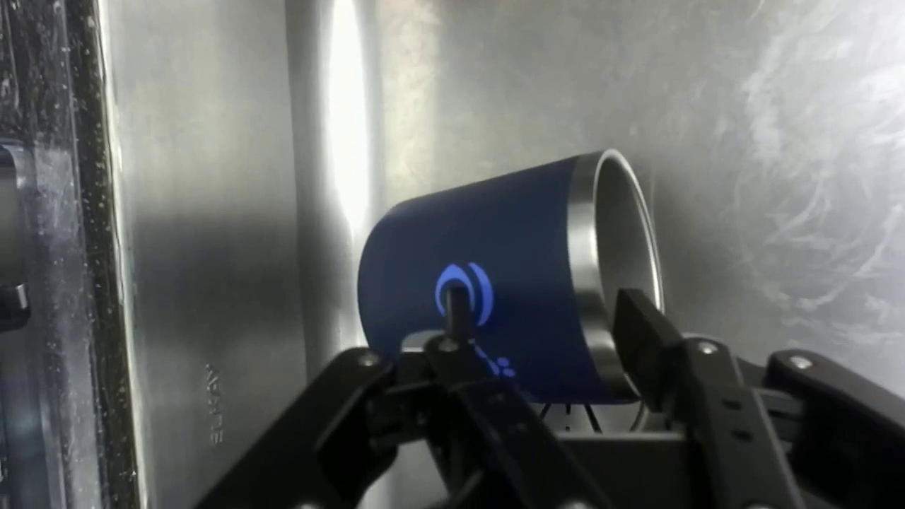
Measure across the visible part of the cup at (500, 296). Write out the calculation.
Physical size ≈ 11.3 cm
Opposite edges: (362, 322), (659, 268)
Size in pixels = √((659 - 362)² + (322 - 268)²) = 302 px
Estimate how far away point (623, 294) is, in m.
0.162
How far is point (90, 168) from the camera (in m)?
0.209
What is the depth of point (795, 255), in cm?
17.4
